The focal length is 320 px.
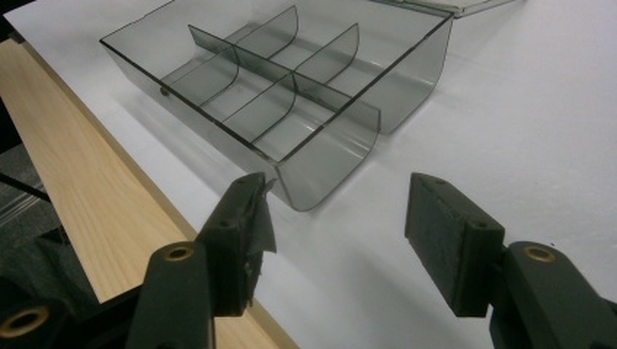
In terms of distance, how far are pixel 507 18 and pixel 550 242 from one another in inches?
6.85

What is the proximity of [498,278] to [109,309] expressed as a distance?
0.078 m

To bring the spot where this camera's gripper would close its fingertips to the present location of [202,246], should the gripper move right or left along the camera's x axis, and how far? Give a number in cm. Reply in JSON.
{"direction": "left", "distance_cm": 3.1}

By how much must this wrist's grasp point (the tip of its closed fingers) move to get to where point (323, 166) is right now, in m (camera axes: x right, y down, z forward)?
(-0.002, -0.012, 0.024)

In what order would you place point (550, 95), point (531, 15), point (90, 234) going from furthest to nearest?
point (531, 15)
point (90, 234)
point (550, 95)

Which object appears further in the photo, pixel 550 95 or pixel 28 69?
pixel 28 69

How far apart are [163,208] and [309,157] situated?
11.7 cm

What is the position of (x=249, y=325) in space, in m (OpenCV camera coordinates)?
(-0.026, 0.068, 0.144)

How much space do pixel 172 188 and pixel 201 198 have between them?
0.021m

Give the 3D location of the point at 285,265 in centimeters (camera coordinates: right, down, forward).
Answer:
(-0.9, 3.9, 13.8)

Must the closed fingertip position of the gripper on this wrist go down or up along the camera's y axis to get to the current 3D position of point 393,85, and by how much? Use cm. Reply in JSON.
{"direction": "up", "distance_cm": 5.0}

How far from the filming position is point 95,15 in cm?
36.2

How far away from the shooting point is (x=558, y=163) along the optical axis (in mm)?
147

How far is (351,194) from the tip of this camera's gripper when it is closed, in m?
0.045

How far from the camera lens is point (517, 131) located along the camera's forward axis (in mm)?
162

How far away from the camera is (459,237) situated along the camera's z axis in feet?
0.231

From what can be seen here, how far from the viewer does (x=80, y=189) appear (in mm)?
221

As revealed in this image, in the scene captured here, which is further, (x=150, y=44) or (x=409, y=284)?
(x=150, y=44)

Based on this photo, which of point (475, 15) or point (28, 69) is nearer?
point (475, 15)

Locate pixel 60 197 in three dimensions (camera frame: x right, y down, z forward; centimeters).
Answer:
(-17.3, 1.5, 22.0)

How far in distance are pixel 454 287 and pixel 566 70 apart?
0.182 meters

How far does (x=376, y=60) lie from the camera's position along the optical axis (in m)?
0.209

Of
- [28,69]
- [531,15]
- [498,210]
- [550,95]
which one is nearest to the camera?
[498,210]

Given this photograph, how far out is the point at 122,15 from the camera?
13.72 inches

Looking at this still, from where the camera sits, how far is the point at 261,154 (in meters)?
0.116

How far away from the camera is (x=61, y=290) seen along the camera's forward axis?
0.271 metres

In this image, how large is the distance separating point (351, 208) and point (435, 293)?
0.165 ft
